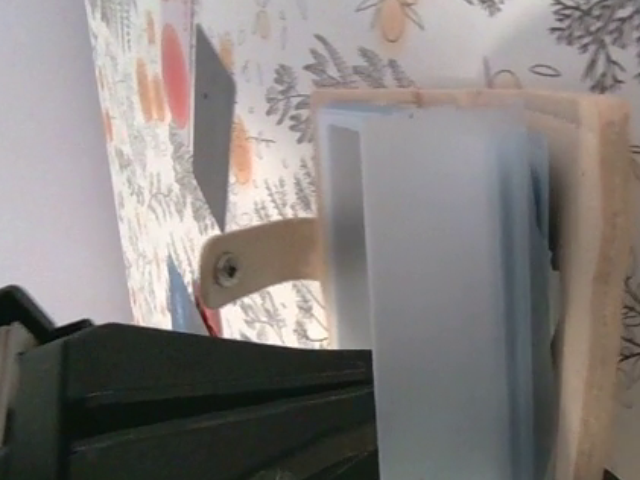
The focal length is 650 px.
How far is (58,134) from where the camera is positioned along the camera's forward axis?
0.660 metres

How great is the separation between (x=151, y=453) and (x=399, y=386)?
0.052 metres

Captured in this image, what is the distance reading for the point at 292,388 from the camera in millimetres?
133

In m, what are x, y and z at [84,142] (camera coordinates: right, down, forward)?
(-0.220, -0.092, 0.670)

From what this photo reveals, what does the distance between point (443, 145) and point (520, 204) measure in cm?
1.3

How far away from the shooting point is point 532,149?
0.086 m

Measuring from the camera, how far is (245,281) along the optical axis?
18.8 centimetres

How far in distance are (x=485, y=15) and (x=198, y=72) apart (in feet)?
0.719

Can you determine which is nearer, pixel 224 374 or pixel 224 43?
pixel 224 374

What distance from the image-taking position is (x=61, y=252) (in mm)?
694

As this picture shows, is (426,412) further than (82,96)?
No

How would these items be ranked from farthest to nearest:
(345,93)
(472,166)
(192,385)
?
(345,93) → (192,385) → (472,166)

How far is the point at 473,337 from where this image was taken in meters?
0.086

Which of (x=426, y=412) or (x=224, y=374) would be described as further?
(x=224, y=374)

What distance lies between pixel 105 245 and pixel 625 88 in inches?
26.10

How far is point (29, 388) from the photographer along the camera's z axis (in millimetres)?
134

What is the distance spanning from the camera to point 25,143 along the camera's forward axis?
65.2cm

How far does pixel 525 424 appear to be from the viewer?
8.6 cm

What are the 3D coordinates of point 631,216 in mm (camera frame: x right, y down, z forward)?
(51, -4, 100)

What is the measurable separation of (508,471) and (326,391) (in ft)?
0.178

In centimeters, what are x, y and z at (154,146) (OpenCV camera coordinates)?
(-10.5, -6.0, 45.3)

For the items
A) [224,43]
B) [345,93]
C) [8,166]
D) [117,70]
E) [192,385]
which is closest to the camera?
[192,385]

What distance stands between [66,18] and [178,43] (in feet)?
1.115
